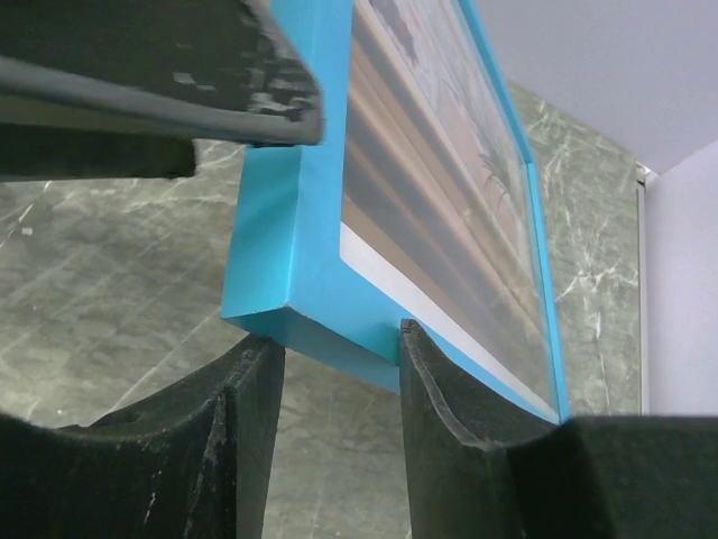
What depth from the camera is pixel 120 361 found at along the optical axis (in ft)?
1.144

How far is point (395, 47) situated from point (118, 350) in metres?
0.282

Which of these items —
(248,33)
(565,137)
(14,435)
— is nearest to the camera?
(14,435)

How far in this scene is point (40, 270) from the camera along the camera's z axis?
1.154ft

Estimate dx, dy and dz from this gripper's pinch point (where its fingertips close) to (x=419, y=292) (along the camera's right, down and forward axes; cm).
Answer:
(2.7, -1.0, 2.3)

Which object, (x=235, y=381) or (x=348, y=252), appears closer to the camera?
(x=235, y=381)

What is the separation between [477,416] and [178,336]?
335 mm

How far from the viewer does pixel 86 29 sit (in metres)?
0.069

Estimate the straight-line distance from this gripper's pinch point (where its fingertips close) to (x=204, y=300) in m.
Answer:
0.266

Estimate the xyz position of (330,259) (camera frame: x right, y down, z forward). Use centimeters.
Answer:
(-0.7, -0.2, 12.5)

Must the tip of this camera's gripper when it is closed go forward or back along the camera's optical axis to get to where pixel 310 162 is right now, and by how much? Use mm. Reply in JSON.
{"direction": "back", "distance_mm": 21}

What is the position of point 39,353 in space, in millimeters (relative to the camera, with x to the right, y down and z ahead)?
(-220, 58, 332)

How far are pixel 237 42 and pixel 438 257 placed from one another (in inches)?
5.23

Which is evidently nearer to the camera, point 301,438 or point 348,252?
point 348,252

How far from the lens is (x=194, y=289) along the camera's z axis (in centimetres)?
38.8

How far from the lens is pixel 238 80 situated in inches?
3.32

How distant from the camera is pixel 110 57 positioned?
7.0 centimetres

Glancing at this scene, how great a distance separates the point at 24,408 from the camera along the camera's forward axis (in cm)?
31.7

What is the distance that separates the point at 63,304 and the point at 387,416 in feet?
0.863

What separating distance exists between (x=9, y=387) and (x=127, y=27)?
1.097ft

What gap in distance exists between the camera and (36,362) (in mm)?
329

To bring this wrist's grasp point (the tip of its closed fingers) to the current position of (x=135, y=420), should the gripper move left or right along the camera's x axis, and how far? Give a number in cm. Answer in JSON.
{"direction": "left", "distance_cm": 2.7}

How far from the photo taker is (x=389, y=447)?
39.8cm

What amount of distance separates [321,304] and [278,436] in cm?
28.4

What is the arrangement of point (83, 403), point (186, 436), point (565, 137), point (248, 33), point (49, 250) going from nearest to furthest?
point (186, 436), point (248, 33), point (83, 403), point (49, 250), point (565, 137)

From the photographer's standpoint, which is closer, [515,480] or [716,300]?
[515,480]

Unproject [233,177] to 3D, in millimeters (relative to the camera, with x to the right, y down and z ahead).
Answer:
(-113, -83, 439)
